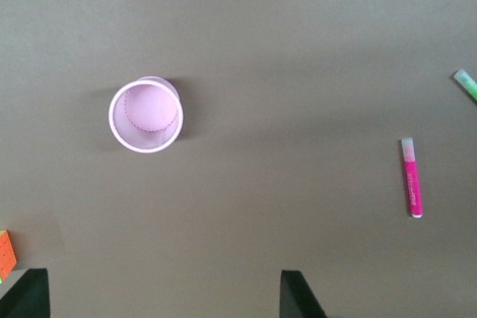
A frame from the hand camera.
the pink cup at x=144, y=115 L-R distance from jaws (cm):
left by 6
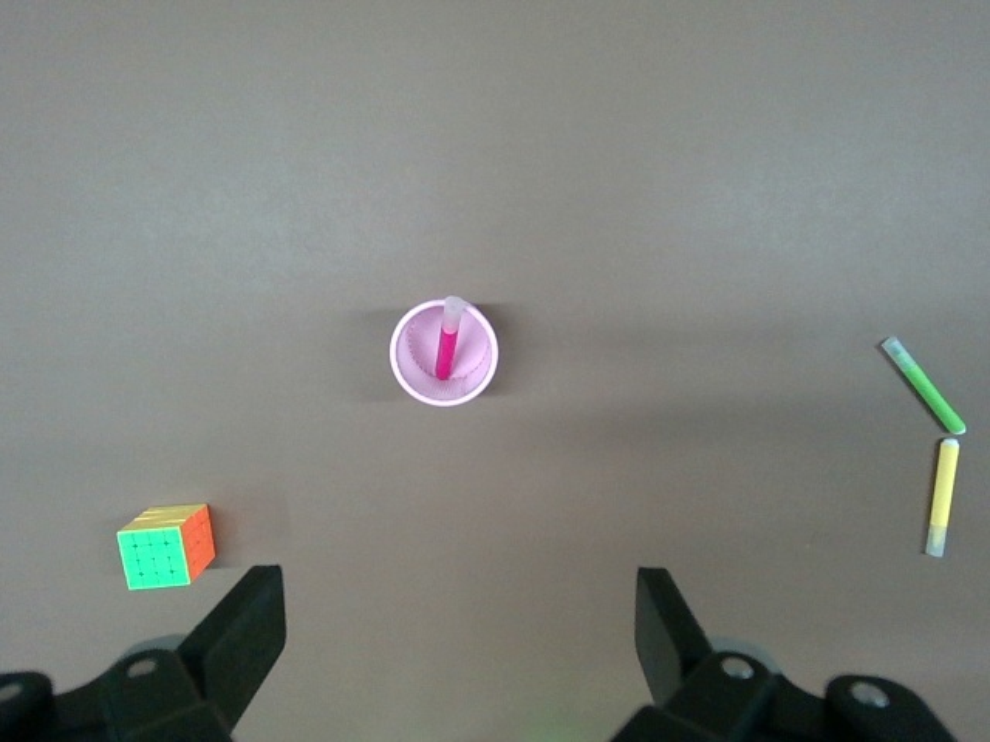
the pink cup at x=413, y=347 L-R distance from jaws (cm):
left by 8
